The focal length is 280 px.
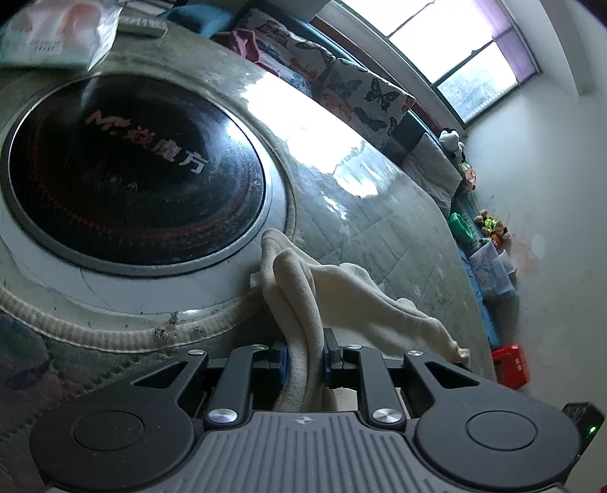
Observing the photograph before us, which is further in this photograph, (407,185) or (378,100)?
(378,100)

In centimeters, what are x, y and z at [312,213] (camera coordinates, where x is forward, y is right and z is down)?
(26.3, 0.7, -5.0)

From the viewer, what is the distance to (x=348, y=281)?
196 mm

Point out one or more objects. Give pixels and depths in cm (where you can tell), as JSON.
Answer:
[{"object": "cream garment", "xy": [341, 295], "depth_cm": 19.6}, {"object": "tissue pack", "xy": [52, 34]}, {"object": "round black cooktop", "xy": [129, 166], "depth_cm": 15.8}, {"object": "remote", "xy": [140, 24]}]

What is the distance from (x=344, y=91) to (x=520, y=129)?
6.380ft

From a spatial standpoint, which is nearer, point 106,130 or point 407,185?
point 106,130

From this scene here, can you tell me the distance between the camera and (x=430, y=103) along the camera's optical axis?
2239mm

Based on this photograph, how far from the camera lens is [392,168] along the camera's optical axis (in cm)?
54.7

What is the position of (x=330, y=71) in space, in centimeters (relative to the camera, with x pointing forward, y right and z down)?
(140.3, 15.6, -119.4)

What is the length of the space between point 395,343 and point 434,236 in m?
0.364

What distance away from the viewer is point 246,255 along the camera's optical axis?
0.630 feet

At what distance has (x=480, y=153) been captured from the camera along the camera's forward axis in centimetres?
228.8

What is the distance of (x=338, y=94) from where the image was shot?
1495 mm

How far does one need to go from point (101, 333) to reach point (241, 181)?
165 millimetres

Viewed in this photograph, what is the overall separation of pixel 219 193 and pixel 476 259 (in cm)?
211.8

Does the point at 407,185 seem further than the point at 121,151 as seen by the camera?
Yes

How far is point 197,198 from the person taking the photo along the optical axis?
18.5 centimetres

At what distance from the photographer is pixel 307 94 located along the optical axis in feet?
4.464
